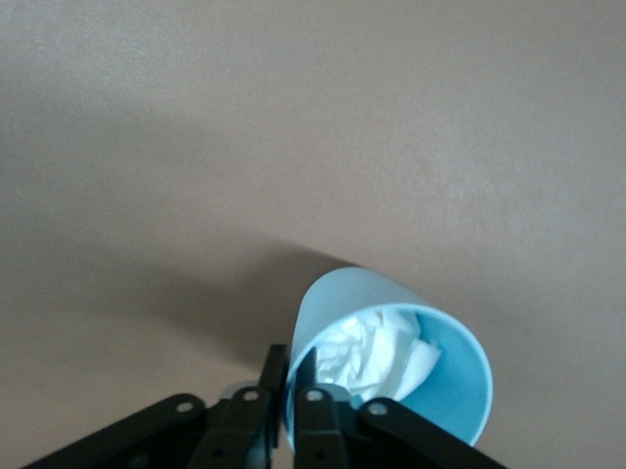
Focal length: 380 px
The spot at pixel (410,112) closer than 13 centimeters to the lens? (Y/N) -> N
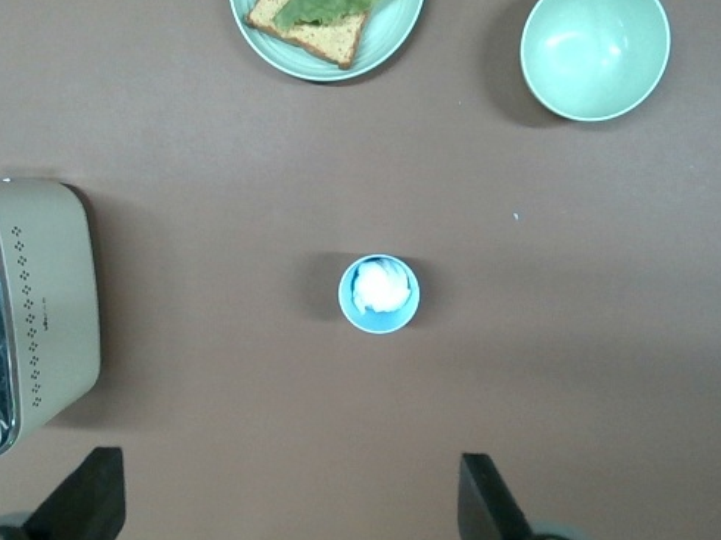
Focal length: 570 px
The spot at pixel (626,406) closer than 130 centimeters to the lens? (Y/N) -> Y
